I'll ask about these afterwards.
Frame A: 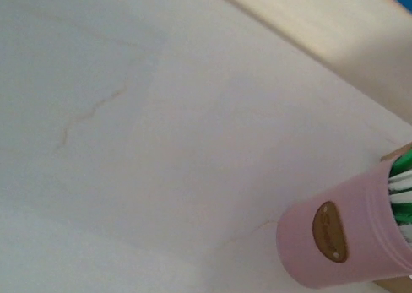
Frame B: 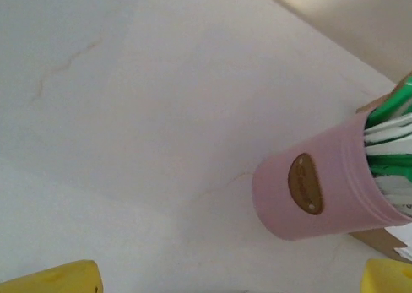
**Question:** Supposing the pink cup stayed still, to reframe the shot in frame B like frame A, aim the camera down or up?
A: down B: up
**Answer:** B

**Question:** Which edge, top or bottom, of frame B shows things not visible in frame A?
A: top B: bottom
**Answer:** B

